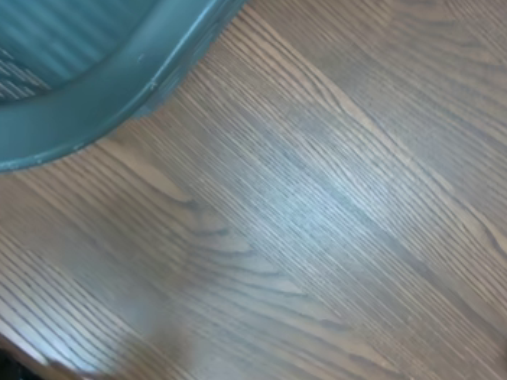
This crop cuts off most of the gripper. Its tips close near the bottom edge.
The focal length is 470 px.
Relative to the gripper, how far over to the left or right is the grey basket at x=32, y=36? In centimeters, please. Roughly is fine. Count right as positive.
-19
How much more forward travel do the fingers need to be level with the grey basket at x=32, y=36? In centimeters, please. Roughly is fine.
34
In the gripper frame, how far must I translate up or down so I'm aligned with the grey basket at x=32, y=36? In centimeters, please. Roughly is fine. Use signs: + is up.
3
